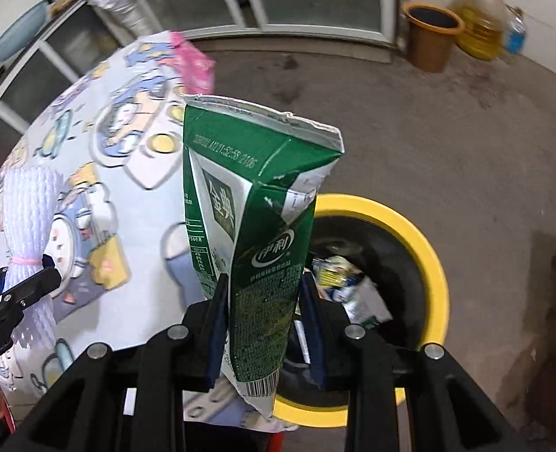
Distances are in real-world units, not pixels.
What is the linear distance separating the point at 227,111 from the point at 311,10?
1162mm

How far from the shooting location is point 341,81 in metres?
1.012

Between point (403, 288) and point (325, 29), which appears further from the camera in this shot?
point (325, 29)

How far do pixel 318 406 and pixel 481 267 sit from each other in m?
0.714

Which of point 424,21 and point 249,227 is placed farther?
point 424,21

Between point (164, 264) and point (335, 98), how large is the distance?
95.6 centimetres

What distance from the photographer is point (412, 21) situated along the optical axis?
2.437 ft

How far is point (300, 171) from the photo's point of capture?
76 millimetres

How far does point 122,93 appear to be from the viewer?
17.44 inches

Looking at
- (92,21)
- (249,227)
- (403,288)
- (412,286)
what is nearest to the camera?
(249,227)

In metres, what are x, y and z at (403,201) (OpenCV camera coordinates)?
(0.397, -0.073, 0.791)

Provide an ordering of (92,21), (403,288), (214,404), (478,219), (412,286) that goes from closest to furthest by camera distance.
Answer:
1. (214,404)
2. (412,286)
3. (403,288)
4. (478,219)
5. (92,21)

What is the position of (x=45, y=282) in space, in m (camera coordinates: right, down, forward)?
(-0.171, 0.045, 0.143)

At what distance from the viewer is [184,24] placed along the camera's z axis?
1159mm

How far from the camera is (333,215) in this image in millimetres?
331

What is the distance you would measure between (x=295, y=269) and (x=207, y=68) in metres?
0.821

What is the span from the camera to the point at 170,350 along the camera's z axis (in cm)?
6.7

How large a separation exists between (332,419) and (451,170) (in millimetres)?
862

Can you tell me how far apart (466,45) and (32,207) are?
163.6 centimetres

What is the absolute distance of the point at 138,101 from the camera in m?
0.419

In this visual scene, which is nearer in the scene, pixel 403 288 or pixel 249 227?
pixel 249 227

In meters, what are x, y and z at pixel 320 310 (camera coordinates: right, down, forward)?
(0.016, 0.031, 0.094)

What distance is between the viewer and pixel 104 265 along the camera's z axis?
0.307m
